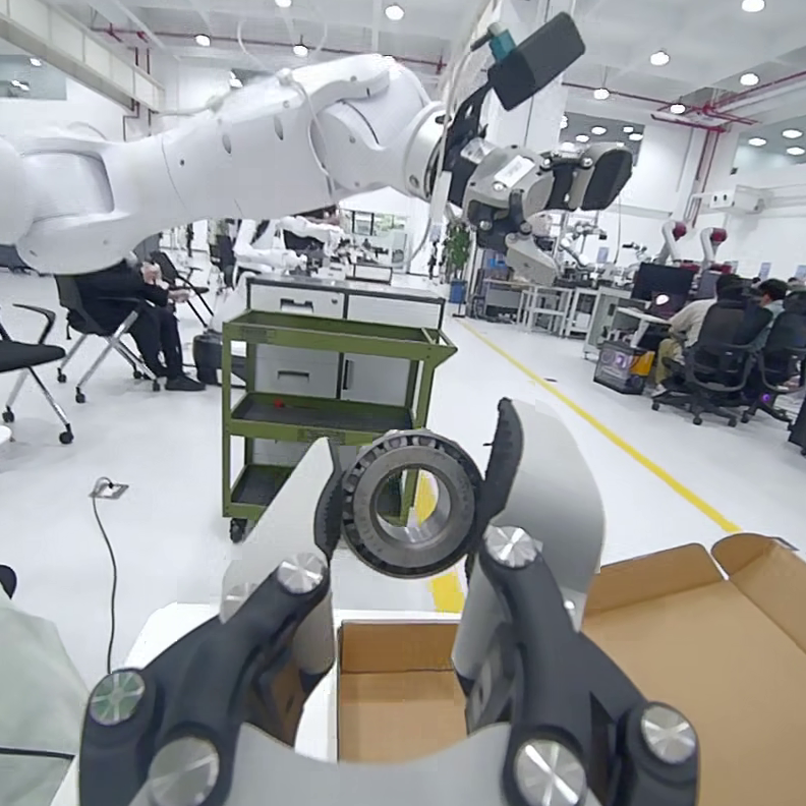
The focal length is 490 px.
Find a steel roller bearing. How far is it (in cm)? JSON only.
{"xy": [416, 550], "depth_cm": 12.0}
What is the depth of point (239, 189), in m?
0.455
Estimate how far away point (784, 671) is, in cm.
39.6
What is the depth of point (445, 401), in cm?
312.3
